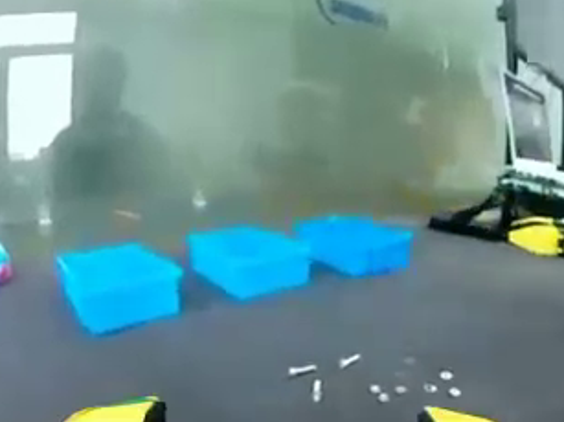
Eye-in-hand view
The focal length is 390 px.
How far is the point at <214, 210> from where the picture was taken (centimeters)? The depth is 74.5 centimeters.
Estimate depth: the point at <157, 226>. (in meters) About 0.686 meters.
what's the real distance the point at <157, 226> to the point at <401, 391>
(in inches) Somewhere around 21.1 inches.
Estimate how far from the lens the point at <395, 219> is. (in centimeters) The point at <395, 219> sits about 99.6 centimeters away.
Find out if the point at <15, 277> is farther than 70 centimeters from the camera No
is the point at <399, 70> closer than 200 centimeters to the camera Yes
